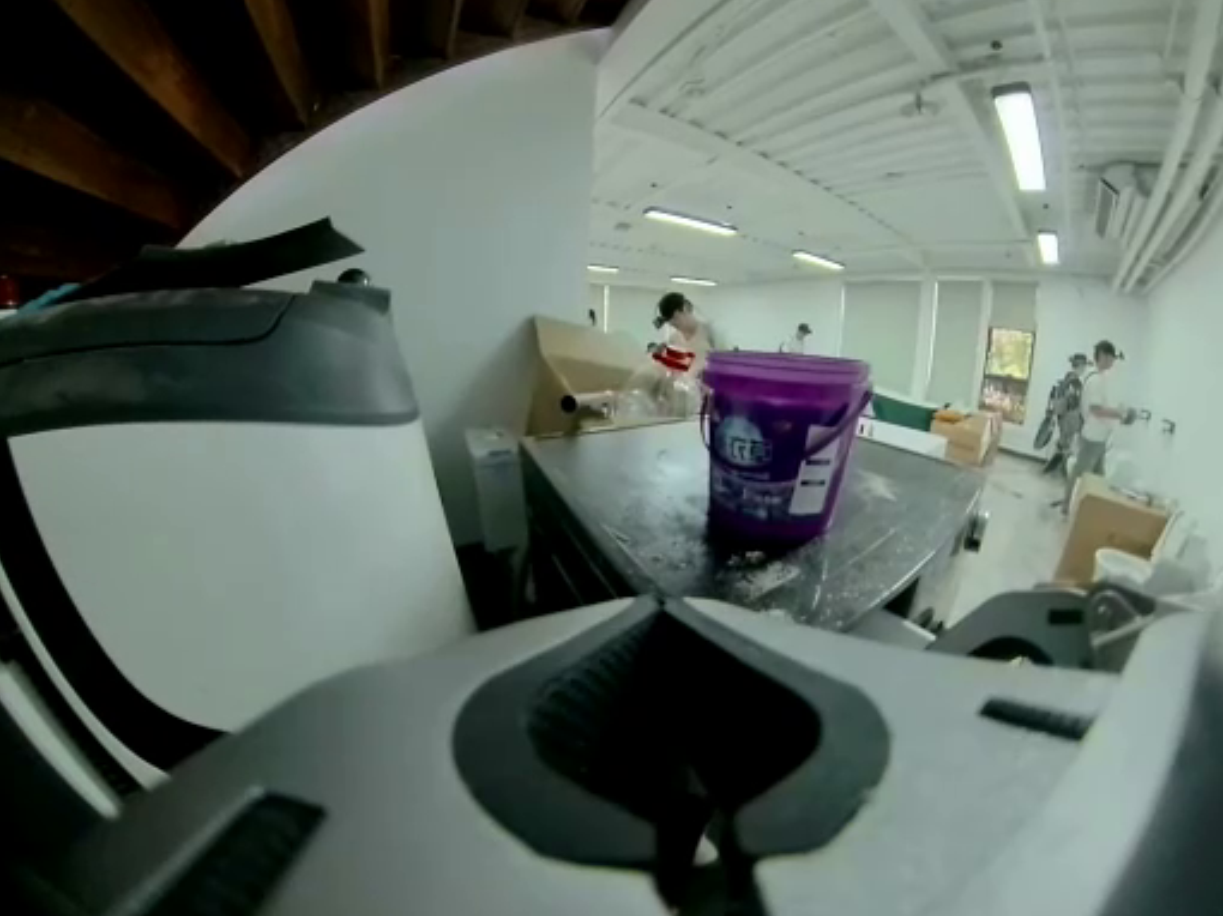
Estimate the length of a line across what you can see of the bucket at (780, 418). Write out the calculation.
Physical size ≈ 12.1 cm
Opposite edges: (711, 448), (847, 448)
Size in pixels = 847 − 711 = 136 px
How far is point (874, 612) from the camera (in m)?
0.220
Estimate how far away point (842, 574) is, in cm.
25.8
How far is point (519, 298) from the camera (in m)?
1.363
